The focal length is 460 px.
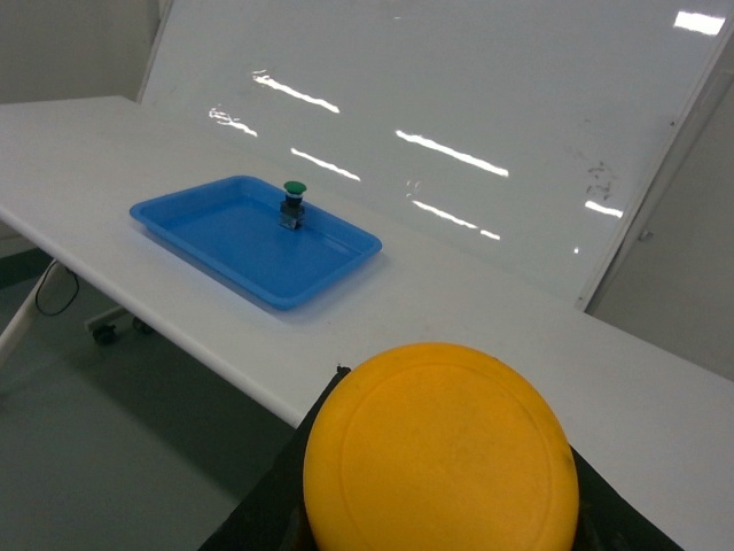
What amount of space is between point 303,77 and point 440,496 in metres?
1.028

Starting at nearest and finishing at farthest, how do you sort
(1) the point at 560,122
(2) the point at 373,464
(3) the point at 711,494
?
(2) the point at 373,464 < (3) the point at 711,494 < (1) the point at 560,122

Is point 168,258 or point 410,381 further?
point 168,258

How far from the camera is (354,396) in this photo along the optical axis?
2.86 inches

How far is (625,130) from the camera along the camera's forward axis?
30.22 inches

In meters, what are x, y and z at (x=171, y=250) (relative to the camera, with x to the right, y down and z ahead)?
(-0.297, -0.048, 0.671)

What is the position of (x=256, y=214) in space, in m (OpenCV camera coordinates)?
(-0.210, -0.123, 0.816)

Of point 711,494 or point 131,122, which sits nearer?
point 711,494

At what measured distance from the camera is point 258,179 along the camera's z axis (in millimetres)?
859

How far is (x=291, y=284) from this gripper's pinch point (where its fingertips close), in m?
0.579

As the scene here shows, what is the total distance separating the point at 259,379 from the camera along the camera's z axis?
1.682 feet

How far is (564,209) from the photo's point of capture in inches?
31.86

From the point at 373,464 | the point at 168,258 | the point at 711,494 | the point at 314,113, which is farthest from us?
the point at 314,113

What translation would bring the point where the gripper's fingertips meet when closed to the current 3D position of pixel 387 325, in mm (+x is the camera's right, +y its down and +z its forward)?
(9, 36, 538)

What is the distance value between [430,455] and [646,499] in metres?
0.556

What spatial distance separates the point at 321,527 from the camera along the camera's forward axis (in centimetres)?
6.4

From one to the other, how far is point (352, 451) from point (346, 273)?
610 millimetres

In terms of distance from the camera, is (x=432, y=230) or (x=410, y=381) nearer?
(x=410, y=381)

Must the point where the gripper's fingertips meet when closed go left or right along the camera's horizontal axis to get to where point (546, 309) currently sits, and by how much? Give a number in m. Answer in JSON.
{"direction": "right", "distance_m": 0.279}

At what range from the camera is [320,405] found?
0.257ft

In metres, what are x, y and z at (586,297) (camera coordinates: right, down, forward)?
(0.372, 0.025, 0.802)

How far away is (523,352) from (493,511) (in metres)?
0.634

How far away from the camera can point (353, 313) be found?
2.114 feet

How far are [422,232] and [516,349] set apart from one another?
324 mm

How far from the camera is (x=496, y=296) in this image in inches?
30.15

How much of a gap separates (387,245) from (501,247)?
8.43 inches

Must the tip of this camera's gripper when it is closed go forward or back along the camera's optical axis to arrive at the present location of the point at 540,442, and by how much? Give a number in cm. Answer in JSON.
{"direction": "back", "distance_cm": 3.0}
